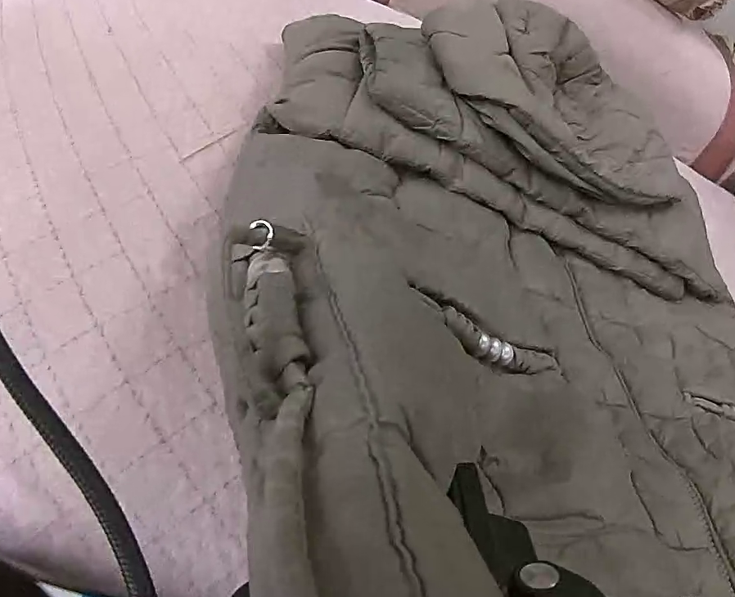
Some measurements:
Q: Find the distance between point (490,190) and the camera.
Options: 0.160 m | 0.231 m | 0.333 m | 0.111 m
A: 0.333 m
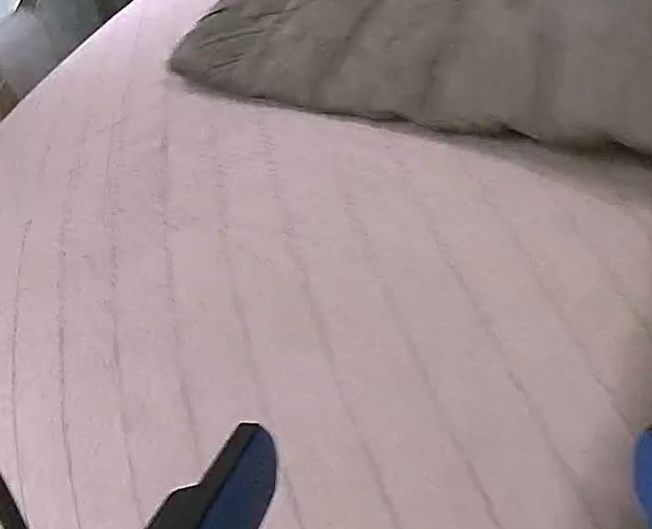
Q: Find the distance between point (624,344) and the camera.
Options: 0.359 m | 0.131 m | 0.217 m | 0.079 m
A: 0.217 m
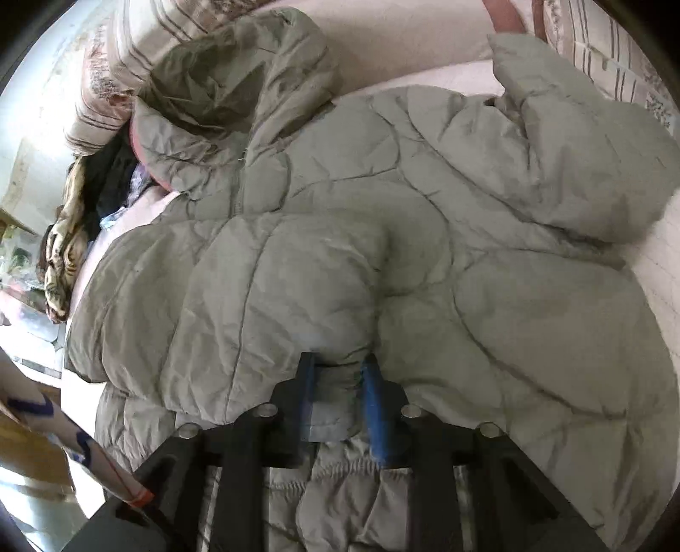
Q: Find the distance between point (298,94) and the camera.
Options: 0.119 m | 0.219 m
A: 0.219 m
